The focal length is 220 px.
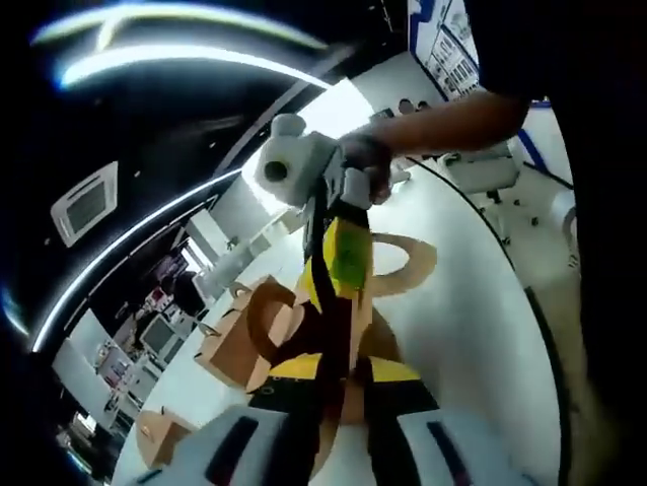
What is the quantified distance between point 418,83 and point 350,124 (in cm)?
179.4

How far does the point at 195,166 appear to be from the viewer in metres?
3.467

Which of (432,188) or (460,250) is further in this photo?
(432,188)

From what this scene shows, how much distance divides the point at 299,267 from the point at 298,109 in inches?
188.46

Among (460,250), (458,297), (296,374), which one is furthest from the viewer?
(460,250)

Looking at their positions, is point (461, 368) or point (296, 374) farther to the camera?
point (461, 368)

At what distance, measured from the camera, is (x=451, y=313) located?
0.564 ft

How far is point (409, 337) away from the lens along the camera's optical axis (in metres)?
0.183

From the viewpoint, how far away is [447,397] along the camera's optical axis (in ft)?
0.350

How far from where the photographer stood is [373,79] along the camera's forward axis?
11.385 feet

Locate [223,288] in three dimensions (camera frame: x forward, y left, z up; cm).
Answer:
(119.9, 62.1, -26.9)

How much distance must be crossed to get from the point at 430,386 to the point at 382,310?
0.121 meters

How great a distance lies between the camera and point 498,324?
0.408 ft

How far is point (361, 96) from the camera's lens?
374.2cm

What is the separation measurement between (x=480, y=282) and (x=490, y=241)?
0.070 m

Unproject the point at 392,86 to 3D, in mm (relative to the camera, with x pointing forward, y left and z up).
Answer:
(3434, -1362, 3325)

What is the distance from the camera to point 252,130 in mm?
3975

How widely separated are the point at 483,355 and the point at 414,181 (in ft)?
1.990

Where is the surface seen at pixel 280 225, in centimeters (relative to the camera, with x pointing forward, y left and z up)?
(480.8, 98.2, 39.7)

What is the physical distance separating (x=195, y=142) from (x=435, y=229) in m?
3.738

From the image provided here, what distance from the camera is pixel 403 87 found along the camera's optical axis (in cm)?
337.3

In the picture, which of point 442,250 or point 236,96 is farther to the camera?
point 236,96

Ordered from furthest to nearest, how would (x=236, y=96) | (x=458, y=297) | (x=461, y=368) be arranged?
(x=236, y=96) > (x=458, y=297) > (x=461, y=368)
